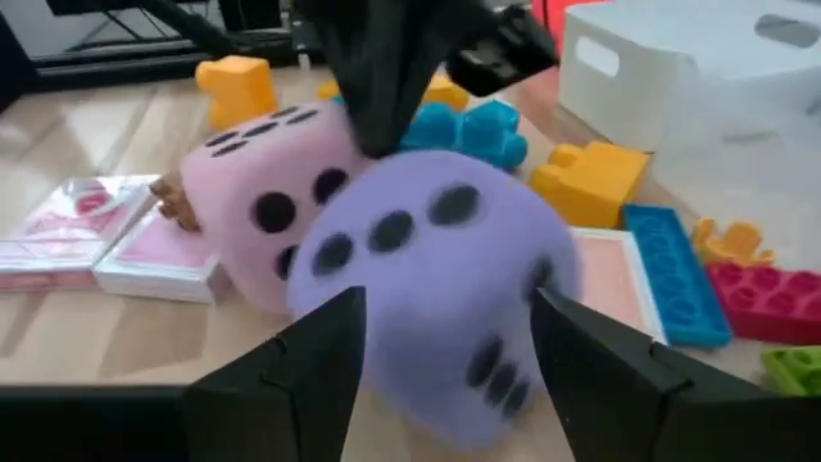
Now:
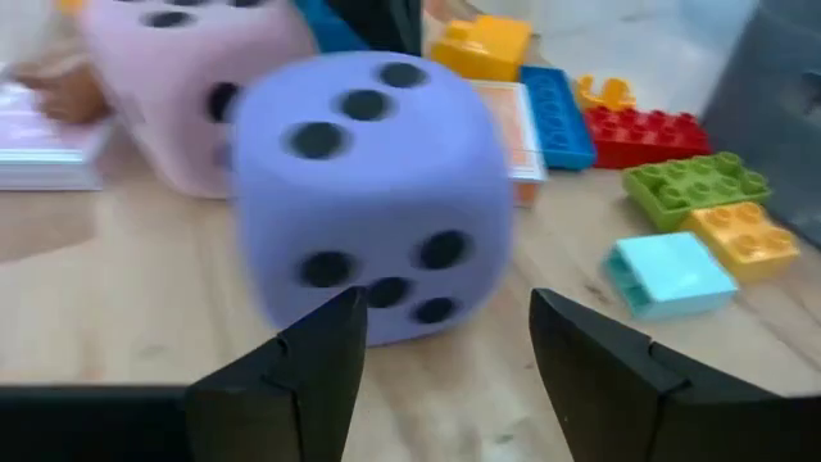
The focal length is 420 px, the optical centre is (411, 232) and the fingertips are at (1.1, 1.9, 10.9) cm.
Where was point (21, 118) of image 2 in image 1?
[157, 234]
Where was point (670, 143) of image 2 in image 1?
out of view
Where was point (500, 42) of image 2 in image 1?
[611, 177]
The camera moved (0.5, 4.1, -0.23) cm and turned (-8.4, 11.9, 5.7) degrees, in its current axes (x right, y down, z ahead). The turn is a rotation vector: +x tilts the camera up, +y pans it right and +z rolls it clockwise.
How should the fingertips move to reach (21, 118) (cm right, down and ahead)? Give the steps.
In image 1: (157, 234)
Lens distortion: small
Without the rotation = (157, 234) rotated by (8.4, -11.9, -5.7) degrees = (15, 202)
Shift in y = 202 - 118 = 84 px
Pixels from centre = 202 - 232 = -30 px
Depth = (focal length * move down - pixels from centre * move ahead) / shift = (420 * 4.1 - (-30) * (-0.23)) / 84 = (1722 - 6.9) / 84 = 1715.1 / 84 = 20.4 cm
Right of the camera: about -19.2 cm
Down from the camera: about -5.6 cm
From the fingertips = (right, down, depth) - fingertips = (-19.2, -5.6, 20.4) - (1.1, 1.9, 10.9) = (-20.3, -7.5, 9.5) cm
If I closed now, would that point be between the fingertips? no
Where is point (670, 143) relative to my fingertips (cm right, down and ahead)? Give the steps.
In image 1: out of view, so can't triangulate
Depth: about 22.7 cm
Right of the camera: about 14.2 cm
Down from the camera: about -4.9 cm
From the fingertips = (right, down, depth) - fingertips = (14.2, -4.9, 22.7) - (1.1, 1.9, 10.9) = (13.1, -6.8, 11.8) cm
If I closed now, would that point be between the fingertips? no
